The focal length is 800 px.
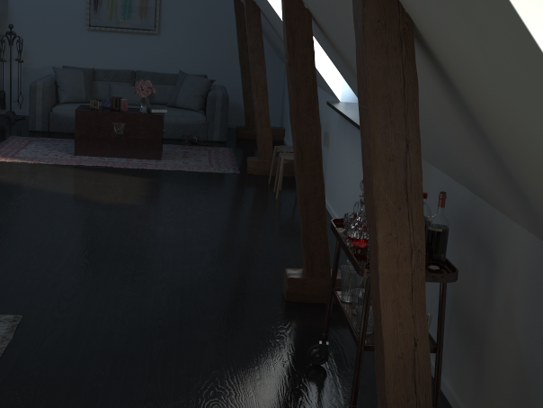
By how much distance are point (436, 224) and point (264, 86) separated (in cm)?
504

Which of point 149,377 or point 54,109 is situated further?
point 54,109

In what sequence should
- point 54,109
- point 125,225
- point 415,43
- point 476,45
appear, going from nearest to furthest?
point 476,45 < point 415,43 < point 125,225 < point 54,109

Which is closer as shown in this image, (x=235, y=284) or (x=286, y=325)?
(x=286, y=325)

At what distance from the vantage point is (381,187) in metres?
2.39

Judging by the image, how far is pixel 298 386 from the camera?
366 cm

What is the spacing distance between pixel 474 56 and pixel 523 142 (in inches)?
11.6

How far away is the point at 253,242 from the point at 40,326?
2050 mm

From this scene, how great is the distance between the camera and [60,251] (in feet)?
17.3

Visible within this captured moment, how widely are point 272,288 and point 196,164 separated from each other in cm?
374

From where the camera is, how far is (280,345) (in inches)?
161

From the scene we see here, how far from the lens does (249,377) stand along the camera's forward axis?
370 cm

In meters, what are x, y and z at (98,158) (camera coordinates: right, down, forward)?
(-1.83, -0.49, 8.39)

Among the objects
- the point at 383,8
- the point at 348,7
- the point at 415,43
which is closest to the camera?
the point at 383,8

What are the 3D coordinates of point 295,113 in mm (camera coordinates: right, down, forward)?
(133, -501, 4435)

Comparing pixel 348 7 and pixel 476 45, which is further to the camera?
pixel 348 7

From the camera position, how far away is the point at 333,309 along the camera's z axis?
463 centimetres

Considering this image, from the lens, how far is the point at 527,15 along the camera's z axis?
149cm

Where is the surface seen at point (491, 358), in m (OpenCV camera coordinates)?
(0.87, 0.61, 3.19)

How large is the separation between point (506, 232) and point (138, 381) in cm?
172

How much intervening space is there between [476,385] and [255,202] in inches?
153

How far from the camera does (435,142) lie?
3455mm

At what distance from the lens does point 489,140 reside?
2446 millimetres
